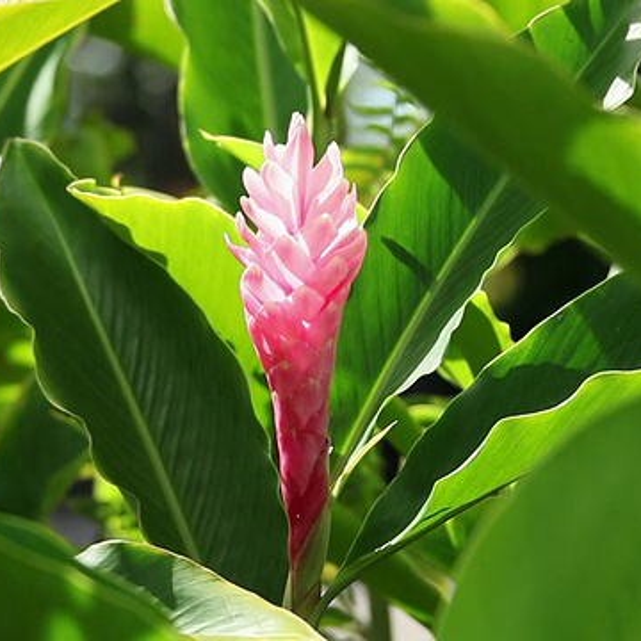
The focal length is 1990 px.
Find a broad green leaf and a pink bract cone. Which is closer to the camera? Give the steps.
Broad green leaf: at (139, 376), depth ~ 88.9 cm
Pink bract cone: at (298, 314), depth ~ 80.5 cm
Comparison: 80.5 < 88.9
Answer: pink bract cone
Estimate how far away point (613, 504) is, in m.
0.590
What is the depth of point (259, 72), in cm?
114.1
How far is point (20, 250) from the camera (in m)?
0.894
